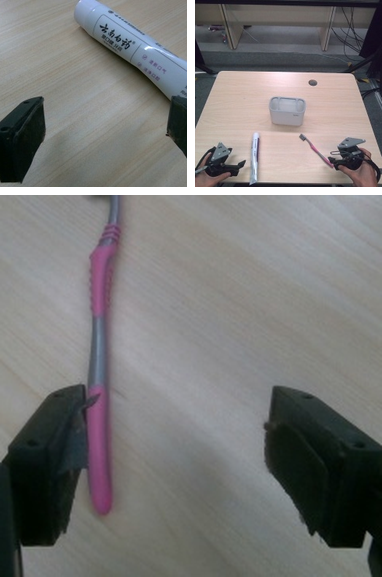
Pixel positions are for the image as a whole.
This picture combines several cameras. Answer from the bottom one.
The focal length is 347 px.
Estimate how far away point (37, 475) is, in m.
0.067
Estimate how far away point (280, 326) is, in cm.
15.9
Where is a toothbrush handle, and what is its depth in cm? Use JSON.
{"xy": [99, 434], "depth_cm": 13.8}
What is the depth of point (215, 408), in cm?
14.9
